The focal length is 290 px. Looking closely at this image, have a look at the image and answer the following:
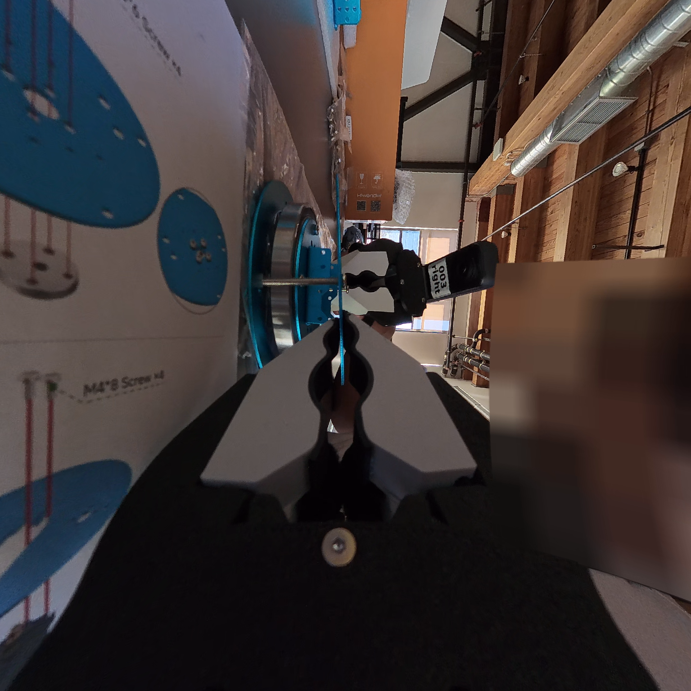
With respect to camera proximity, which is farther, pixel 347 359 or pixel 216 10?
pixel 347 359

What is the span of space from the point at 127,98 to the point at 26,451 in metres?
0.071

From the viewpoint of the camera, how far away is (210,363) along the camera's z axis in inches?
3.95

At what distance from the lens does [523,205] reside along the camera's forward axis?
14.899ft

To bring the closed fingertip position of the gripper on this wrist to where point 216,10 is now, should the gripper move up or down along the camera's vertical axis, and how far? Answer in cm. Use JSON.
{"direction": "up", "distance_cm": 9.2}

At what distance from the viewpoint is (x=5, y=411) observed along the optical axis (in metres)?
0.043

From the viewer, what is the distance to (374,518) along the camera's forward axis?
159 millimetres

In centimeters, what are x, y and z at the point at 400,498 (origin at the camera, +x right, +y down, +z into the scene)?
(1.3, 3.7, 7.1)

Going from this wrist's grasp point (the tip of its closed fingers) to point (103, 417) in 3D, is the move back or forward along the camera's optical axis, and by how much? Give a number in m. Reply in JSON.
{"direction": "back", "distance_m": 0.093}

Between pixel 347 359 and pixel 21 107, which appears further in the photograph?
pixel 347 359

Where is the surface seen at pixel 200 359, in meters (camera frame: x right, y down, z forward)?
(-0.047, 0.004, 0.094)

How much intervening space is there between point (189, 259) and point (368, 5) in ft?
1.842

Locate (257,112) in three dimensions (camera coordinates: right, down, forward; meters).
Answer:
(-0.038, -0.102, 0.127)

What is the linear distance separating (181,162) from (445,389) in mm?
99

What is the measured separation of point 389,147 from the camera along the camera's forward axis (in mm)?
469

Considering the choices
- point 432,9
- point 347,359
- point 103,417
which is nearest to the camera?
point 103,417

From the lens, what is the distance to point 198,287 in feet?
0.297

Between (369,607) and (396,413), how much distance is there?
44 mm

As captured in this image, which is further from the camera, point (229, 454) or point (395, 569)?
point (229, 454)

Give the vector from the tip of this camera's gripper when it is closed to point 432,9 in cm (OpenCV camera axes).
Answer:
(19.2, -72.5, 48.6)

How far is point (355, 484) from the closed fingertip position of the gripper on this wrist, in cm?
12.5

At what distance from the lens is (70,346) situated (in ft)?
0.171

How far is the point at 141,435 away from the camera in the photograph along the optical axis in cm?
7.1

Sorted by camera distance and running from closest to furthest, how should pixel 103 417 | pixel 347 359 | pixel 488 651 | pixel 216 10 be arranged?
pixel 488 651, pixel 103 417, pixel 216 10, pixel 347 359

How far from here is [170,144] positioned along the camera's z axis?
7.5 cm

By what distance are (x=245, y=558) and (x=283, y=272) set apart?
0.380 feet
